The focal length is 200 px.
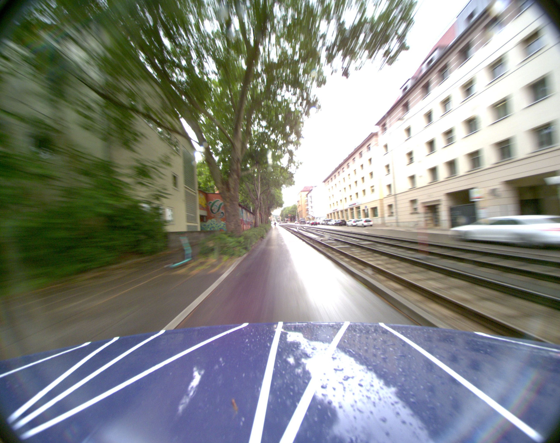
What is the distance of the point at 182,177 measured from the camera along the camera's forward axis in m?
16.8

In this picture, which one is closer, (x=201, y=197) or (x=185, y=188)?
(x=185, y=188)

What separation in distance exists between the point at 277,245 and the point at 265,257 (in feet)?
16.0

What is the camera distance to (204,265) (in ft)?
24.4

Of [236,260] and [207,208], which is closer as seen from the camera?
[236,260]

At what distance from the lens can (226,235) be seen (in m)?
10.4

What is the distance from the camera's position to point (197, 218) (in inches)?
819

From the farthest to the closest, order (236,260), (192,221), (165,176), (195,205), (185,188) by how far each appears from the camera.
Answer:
(195,205) → (192,221) → (185,188) → (165,176) → (236,260)

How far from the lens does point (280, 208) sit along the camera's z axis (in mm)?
77322

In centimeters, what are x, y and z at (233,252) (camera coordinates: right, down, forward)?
(-215, 127, 881)

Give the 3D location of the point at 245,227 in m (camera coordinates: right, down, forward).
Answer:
(-7.08, 0.74, 39.24)

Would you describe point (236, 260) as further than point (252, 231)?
No

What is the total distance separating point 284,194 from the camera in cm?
7778

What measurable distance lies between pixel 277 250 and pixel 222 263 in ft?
15.4

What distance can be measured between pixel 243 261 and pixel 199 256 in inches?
77.1

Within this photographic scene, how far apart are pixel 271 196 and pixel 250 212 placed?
8.76 meters

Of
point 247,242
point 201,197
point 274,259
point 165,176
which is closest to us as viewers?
point 274,259

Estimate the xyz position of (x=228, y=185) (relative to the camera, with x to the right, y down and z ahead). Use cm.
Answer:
(-278, -200, 1042)

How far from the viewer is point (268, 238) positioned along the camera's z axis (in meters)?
20.1

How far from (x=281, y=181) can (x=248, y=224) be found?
41.4 ft

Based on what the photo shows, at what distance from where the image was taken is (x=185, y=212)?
17.0 meters

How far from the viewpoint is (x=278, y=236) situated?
22.7 metres

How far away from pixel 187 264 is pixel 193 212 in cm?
1375
